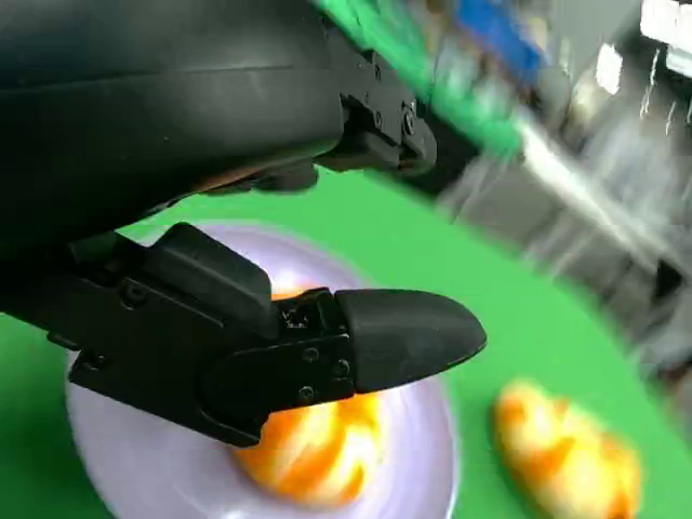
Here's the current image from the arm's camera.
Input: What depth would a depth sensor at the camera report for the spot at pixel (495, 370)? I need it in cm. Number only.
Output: 35.5
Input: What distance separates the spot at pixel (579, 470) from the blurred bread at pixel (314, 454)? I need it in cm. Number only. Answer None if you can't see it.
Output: 17.9
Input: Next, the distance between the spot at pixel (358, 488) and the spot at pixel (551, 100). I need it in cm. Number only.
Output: 116.0
